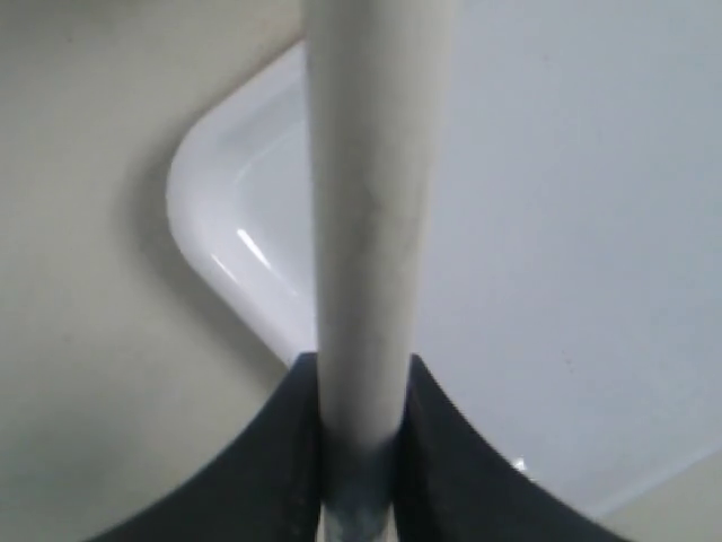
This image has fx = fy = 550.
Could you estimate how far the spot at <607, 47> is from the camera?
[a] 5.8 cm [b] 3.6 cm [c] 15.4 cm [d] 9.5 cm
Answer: c
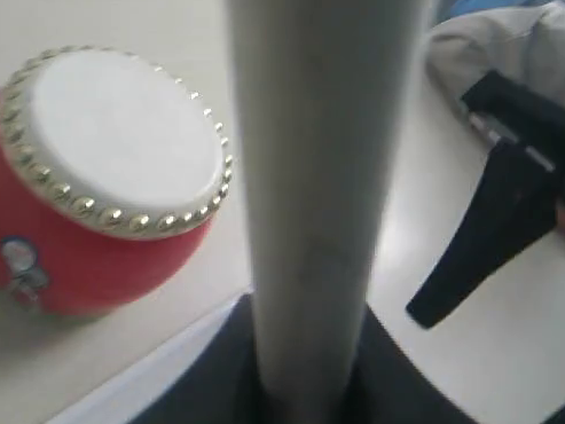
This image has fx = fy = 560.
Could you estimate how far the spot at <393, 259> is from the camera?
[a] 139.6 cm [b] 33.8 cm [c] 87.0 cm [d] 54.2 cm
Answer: d
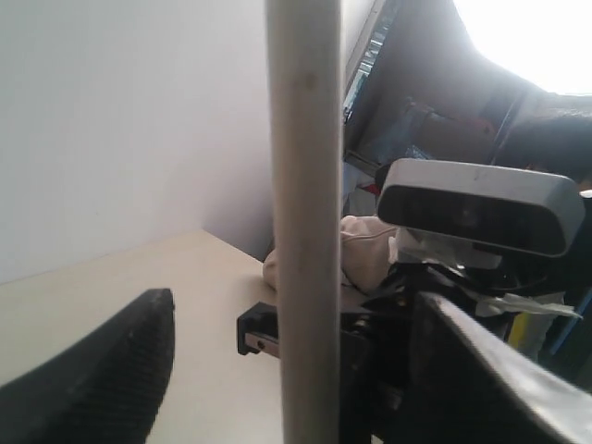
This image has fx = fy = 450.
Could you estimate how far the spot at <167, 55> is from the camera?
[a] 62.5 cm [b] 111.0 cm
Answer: a
